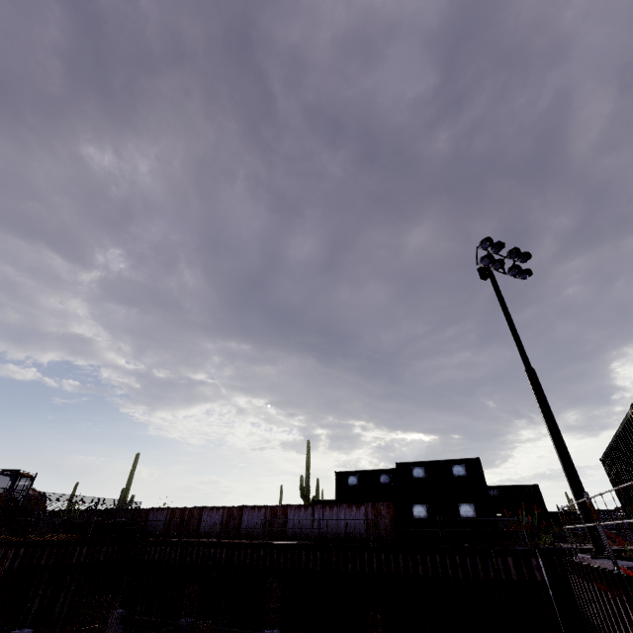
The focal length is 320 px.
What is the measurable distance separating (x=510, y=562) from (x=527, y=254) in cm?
1524

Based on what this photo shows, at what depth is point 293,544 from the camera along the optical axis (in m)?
20.4

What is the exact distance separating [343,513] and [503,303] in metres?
17.9

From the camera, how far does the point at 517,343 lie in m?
12.6

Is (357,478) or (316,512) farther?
(357,478)

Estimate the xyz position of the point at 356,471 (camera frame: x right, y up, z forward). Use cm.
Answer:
(356, -1374, 2809)

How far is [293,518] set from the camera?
76.7 feet

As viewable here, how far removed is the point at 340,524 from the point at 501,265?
19610 mm

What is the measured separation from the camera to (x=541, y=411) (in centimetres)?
1115

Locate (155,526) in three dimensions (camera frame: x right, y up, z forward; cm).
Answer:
(-1398, -1828, 2753)

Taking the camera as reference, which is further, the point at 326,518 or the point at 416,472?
the point at 416,472

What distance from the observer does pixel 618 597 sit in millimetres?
6047

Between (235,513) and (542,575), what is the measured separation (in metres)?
20.3

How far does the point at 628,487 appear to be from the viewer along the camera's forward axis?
807cm

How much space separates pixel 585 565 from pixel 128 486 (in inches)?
1925

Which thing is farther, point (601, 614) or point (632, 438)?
point (601, 614)

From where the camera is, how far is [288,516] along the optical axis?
77.5 feet

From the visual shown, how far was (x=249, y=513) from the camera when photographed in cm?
2486

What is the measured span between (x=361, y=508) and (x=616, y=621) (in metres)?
17.3

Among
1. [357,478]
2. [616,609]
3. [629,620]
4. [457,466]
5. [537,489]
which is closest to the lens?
[629,620]

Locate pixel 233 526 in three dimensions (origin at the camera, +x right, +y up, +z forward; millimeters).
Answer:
(-5932, -15097, 22734)

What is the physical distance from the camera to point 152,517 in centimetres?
2811

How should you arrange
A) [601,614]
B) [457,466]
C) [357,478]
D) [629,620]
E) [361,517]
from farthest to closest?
[357,478] > [457,466] > [361,517] > [601,614] > [629,620]
